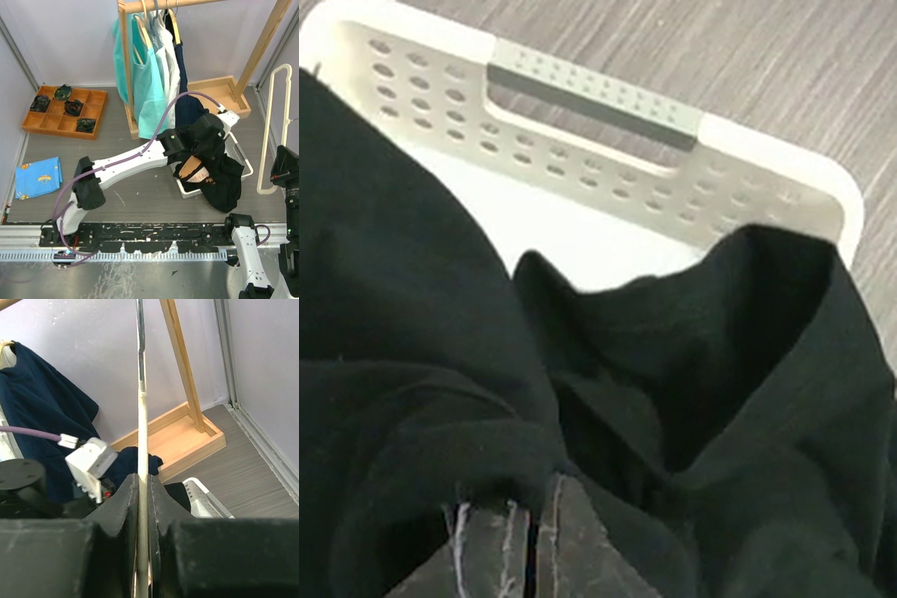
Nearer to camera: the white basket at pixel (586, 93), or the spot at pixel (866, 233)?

white basket at pixel (586, 93)

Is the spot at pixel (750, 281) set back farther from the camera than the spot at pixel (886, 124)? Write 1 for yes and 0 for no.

0

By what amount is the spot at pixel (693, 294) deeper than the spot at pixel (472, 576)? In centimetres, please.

18.6

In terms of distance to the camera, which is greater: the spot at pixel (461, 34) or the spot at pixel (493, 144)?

spot at pixel (493, 144)

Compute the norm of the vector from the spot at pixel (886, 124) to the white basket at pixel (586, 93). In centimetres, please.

17.5

